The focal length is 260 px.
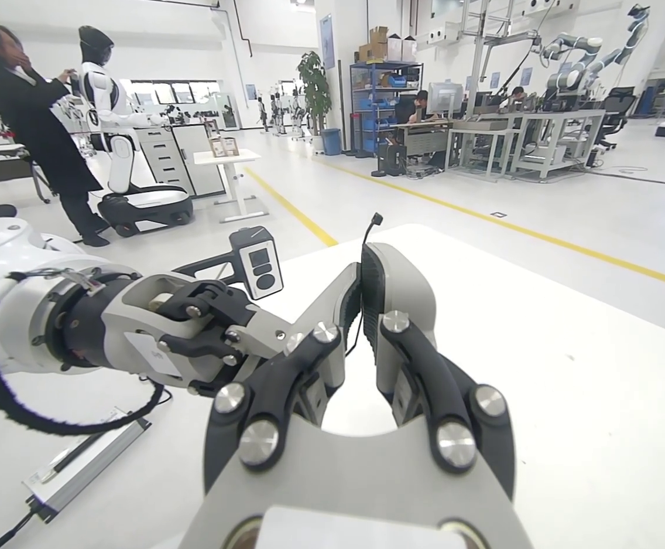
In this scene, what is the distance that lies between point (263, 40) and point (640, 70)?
7.13m

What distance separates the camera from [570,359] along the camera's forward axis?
34.5 cm

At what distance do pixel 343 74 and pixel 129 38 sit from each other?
4138 millimetres

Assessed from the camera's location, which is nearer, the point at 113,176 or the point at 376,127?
the point at 113,176

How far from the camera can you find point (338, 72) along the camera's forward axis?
4.54m

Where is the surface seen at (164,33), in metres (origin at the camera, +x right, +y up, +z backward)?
(-3.275, 4.793, -5.272)

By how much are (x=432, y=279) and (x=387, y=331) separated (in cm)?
49.6

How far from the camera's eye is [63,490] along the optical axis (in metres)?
0.92

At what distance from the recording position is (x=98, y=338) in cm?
17.7

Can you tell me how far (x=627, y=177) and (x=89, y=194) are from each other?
20.356 feet

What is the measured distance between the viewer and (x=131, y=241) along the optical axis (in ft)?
8.74

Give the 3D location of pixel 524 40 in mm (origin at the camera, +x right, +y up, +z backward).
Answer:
(2838, 3472, -3336)

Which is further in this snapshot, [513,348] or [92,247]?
[92,247]

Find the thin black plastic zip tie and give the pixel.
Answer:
(377, 218)

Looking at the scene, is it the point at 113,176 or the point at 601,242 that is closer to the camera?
the point at 601,242

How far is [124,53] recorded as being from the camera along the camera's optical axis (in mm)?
5173

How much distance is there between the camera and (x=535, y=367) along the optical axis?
0.34 meters

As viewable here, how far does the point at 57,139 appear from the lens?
223.6cm
